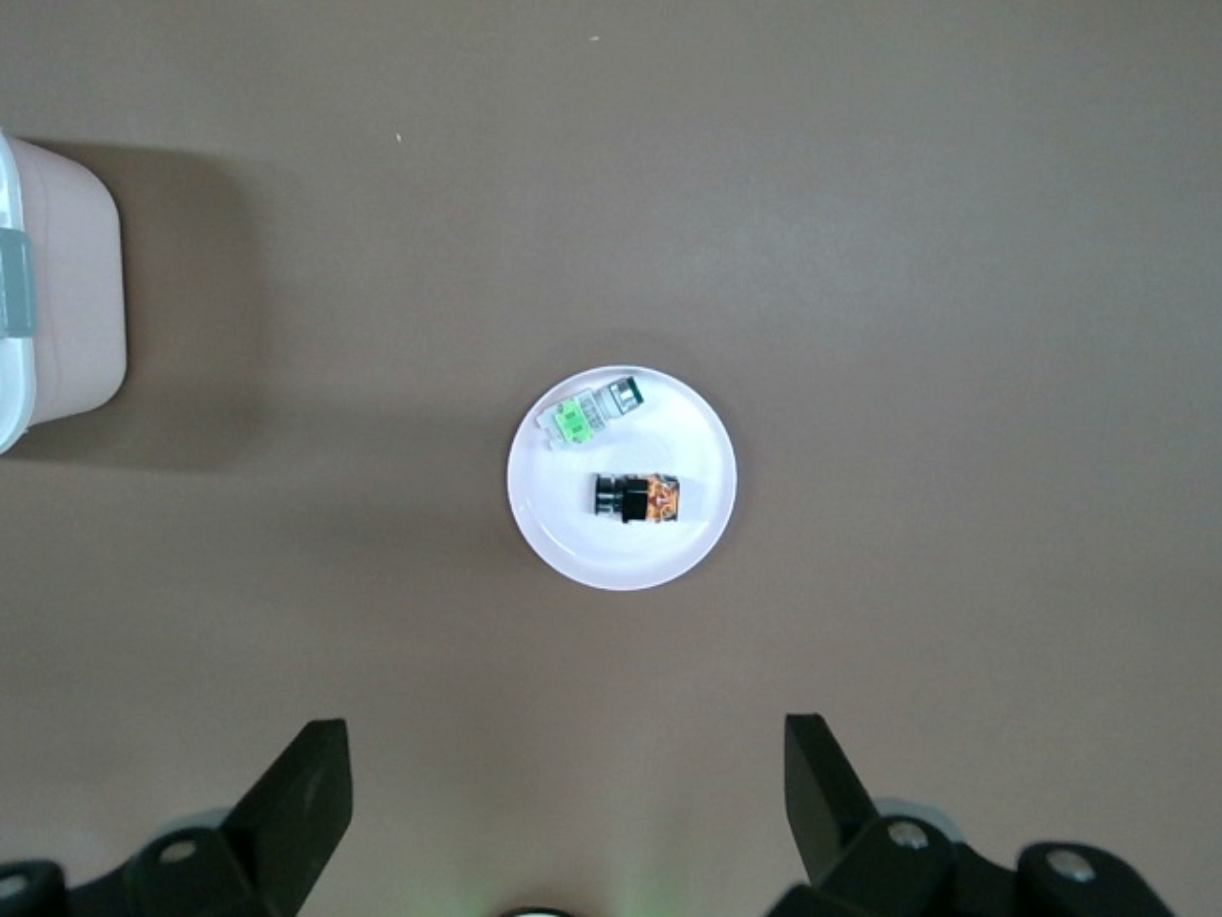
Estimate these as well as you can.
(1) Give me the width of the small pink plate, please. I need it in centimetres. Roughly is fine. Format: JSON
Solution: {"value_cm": 19}
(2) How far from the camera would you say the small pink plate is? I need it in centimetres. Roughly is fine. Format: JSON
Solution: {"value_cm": 62}
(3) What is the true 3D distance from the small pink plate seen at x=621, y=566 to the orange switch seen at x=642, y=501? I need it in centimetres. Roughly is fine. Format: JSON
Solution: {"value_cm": 7}
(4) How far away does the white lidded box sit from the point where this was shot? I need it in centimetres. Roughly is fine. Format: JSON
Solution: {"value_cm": 49}
